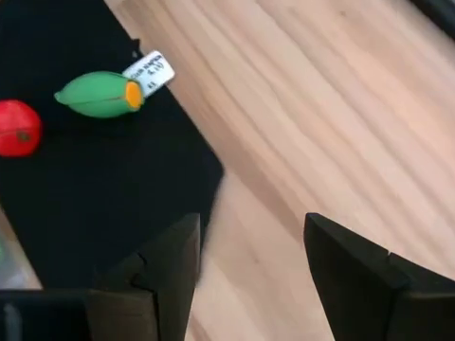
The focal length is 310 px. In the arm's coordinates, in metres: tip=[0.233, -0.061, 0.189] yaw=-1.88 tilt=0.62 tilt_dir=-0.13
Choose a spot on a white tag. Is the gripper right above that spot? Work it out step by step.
White tag: at (151, 72)
Going straight down, the gripper lands at: (263, 241)
Error right in the picture: about -0.121 m
Error up in the picture: about 0.186 m
Picture right, in the arm's axes = (cos(yaw), sin(yaw)) = (cos(-1.88), sin(-1.88)) = (-0.304, -0.953)
Picture up, in the arm's axes = (-sin(yaw), cos(yaw)) = (0.953, -0.304)
Move = error right * picture right + error up * picture up = -0.121 * (-0.304, -0.953) + 0.186 * (0.953, -0.304) = (0.214, 0.059) m
Goal = tip + move = (0.233, -0.061) + (0.214, 0.059) = (0.447, -0.002) m
Distance to move = sqrt(0.214^2 + 0.059^2) = 0.222 m
Lined up (within 0.02 m)? 0.222 >= 0.02, so no
